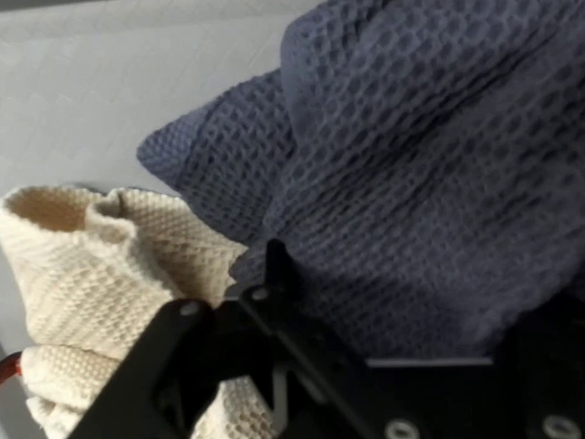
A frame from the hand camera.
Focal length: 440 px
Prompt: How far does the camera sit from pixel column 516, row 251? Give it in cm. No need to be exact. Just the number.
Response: 11

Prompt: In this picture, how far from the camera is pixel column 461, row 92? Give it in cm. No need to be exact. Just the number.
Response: 12

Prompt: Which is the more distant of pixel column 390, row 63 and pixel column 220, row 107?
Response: pixel column 220, row 107

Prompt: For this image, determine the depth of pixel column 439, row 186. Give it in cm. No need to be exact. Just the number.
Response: 12

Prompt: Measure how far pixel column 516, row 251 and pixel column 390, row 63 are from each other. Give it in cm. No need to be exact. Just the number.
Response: 6

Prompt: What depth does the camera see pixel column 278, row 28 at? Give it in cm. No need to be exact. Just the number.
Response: 15

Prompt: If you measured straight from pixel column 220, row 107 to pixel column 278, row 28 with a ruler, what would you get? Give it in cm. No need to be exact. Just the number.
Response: 3

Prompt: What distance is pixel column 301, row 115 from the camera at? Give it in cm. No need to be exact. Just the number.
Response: 13

